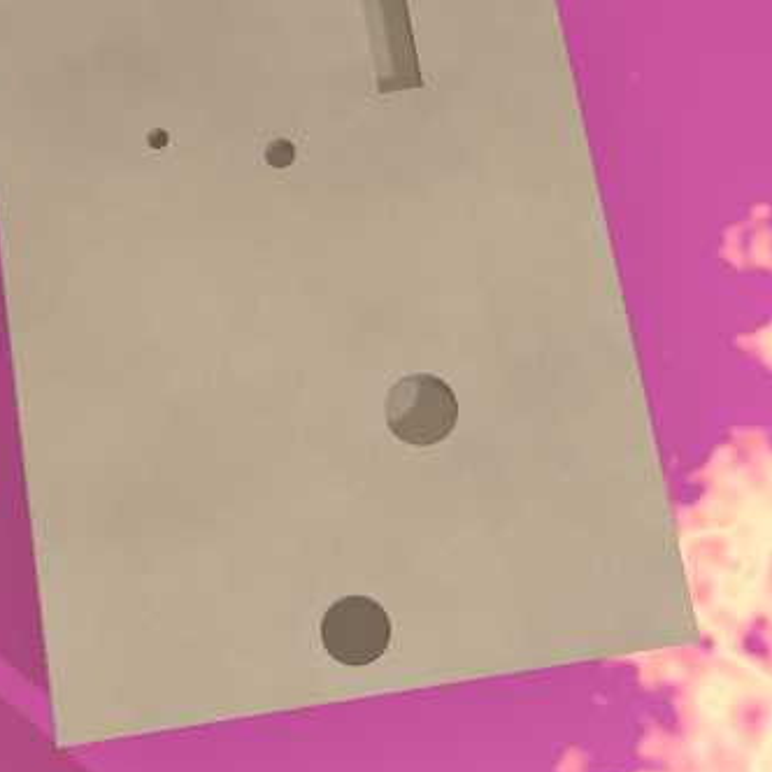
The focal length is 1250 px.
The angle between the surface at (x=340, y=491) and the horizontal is 0°.
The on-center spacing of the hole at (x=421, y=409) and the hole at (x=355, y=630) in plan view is 0.04 metres.
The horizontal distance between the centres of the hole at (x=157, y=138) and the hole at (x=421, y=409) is 0.07 metres.
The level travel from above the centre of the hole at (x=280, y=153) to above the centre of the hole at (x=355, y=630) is 0.09 metres.
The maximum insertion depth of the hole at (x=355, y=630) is 0.02 metres.
